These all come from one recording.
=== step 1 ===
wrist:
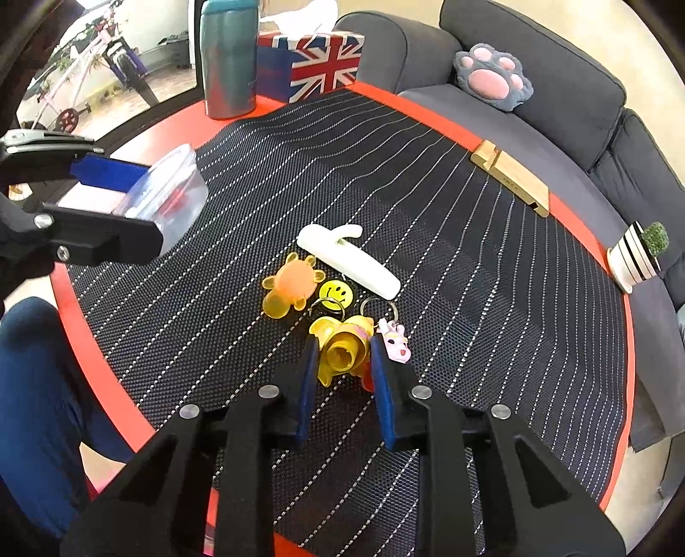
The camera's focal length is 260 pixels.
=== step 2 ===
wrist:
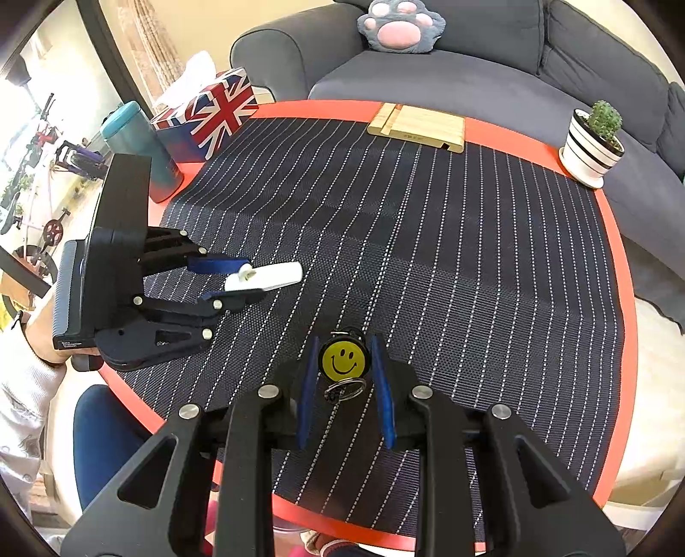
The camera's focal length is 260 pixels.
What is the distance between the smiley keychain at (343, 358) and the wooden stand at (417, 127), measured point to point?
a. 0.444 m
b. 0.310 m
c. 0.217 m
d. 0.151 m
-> b
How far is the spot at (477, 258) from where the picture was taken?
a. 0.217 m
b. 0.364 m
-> a
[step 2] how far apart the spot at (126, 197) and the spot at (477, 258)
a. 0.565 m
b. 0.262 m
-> b
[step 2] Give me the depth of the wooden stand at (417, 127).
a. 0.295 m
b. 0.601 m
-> a
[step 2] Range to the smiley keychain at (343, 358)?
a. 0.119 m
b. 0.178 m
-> a
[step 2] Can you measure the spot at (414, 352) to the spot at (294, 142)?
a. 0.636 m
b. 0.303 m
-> b
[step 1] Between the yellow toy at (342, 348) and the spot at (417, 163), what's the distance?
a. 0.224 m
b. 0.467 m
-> a
